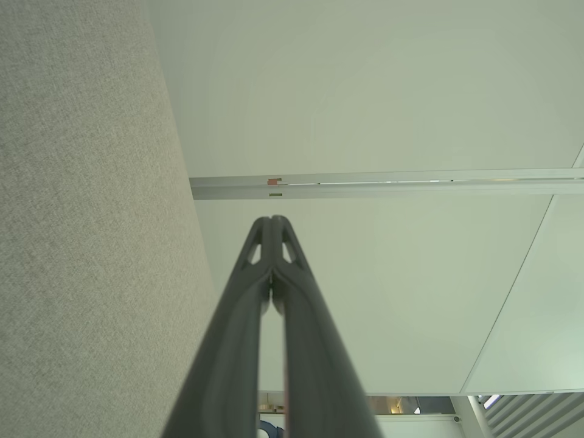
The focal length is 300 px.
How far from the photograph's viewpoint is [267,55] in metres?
0.594

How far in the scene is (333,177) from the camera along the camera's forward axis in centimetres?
74.9

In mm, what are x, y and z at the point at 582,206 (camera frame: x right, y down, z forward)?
(709, -31, 776)

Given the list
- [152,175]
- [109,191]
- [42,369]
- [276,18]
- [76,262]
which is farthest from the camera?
[276,18]

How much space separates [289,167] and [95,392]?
1.991ft

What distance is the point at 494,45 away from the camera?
58.8cm

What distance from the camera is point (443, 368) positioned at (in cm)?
119.4

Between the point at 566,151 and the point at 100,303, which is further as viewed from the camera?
the point at 566,151

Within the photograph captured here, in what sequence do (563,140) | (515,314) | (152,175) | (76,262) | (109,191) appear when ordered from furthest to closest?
1. (515,314)
2. (563,140)
3. (152,175)
4. (109,191)
5. (76,262)

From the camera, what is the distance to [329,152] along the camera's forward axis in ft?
2.354

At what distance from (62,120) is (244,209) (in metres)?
0.633

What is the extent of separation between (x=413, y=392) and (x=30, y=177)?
4.854 feet

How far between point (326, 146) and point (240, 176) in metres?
0.227

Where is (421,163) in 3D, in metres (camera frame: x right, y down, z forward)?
(0.301, -0.130, 0.727)

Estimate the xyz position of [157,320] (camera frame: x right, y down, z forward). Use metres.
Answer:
(-0.147, 0.112, 0.312)

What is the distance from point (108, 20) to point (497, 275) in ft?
3.500

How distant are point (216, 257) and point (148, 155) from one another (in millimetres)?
647

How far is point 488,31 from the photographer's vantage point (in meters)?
0.576

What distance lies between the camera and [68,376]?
0.185 meters

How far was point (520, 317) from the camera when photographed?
0.977m

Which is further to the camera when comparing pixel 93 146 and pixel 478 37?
pixel 478 37

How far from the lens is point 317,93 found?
2.098 feet

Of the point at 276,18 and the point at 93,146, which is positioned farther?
the point at 276,18
